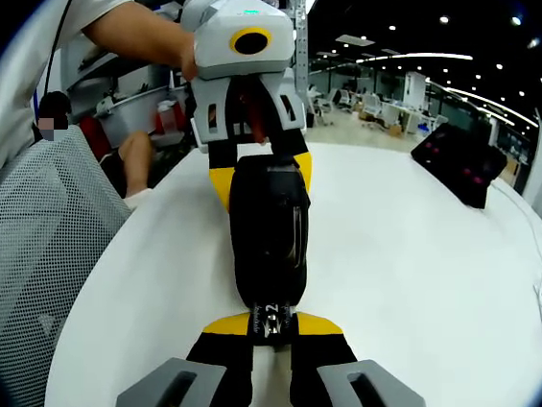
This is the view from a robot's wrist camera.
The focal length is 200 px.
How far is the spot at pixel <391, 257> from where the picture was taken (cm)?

17.3 centimeters.

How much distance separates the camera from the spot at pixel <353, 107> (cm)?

441.6 centimeters.

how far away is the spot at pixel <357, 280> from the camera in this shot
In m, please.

0.155 meters.

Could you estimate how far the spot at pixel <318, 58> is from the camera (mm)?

4250 millimeters.

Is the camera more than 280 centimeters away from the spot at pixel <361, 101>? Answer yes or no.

Yes.

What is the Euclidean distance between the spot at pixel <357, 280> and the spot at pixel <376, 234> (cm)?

7.2 centimeters.

